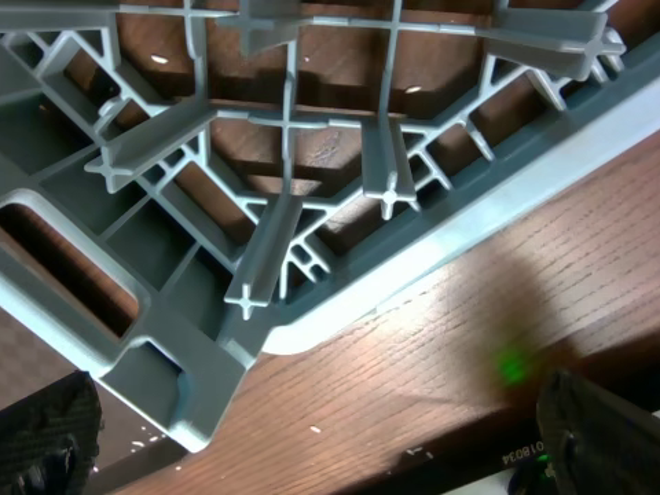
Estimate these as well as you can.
Input: Need depth of the surface at (594, 48) from the camera. I need it in mm.
Output: 96
Input: Out of the surface at (393, 293) and the surface at (384, 94), which one is the farther away?
Output: surface at (393, 293)
Input: Guess how far the surface at (633, 255) is from the lens. I need it in mm.
Output: 221
Input: What is the distance between the camera and the surface at (123, 90)? I need it in mm.
Output: 179
Input: Say which is more distant from the camera: the surface at (308, 322) or the surface at (459, 387).
Output: surface at (459, 387)
Input: what is distance between the surface at (308, 322) and the surface at (633, 255)
I need it in mm.
Output: 160
